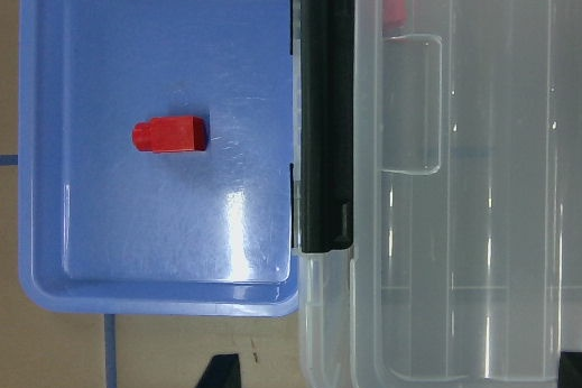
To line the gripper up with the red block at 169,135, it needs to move 182mm left.
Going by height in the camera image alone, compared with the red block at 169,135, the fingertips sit lower.
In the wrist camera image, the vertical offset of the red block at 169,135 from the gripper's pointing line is 59mm up.
